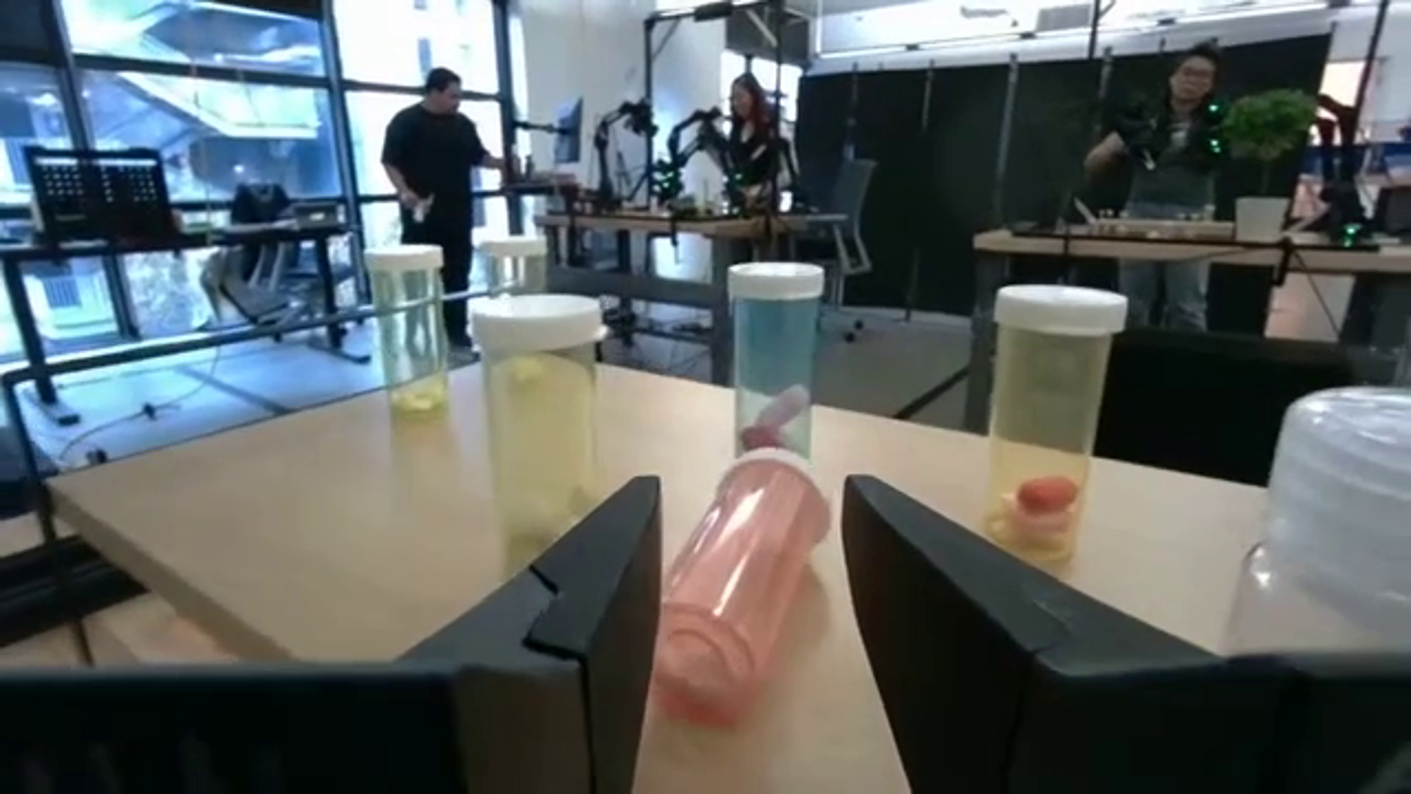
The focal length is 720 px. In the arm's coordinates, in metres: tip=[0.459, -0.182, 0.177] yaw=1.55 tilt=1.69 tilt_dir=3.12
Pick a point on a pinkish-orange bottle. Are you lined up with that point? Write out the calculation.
Pinkish-orange bottle: at (741, 561)
Going straight down, the gripper lands at: (765, 732)
Gap right in the image ≈ -0.002 m
Gap up in the image ≈ 0.020 m
Image right, in the arm's axes = (cos(yaw), sin(yaw)) = (cos(1.55), sin(1.55)) = (0.021, 1.000)
Image up, in the arm's axes = (-sin(yaw), cos(yaw)) = (-1.000, 0.021)
Move = gap right · image right + gap up · image up = -0.002 · (0.021, 1.000) + 0.020 · (-1.000, 0.021) = (-0.020, -0.002) m
Goal = tip + move = (0.459, -0.182) + (-0.020, -0.002) = (0.439, -0.184) m
Length of the move = √((-0.020)² + (-0.002)²) = 0.02010 m
Lined up (within 0.02 m)? 0.02010 ≥ 0.02, so no
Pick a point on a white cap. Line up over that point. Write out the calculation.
White cap: at (1037, 307)
Going straight down, the gripper lands at: (765, 732)
Gap right in the image ≈ 0.064 m
Gap up in the image ≈ 0.053 m
Image right, in the arm's axes = (cos(yaw), sin(yaw)) = (cos(1.55), sin(1.55)) = (0.021, 1.000)
Image up, in the arm's axes = (-sin(yaw), cos(yaw)) = (-1.000, 0.021)
Move = gap right · image right + gap up · image up = 0.064 · (0.021, 1.000) + 0.053 · (-1.000, 0.021) = (-0.052, 0.065) m
Goal = tip + move = (0.459, -0.182) + (-0.052, 0.065) = (0.407, -0.117) m
Length of the move = √((-0.052)² + 0.065²) = 0.083 m
Lined up before the move (within 0.02 m)? 0.083 ≥ 0.02, so no
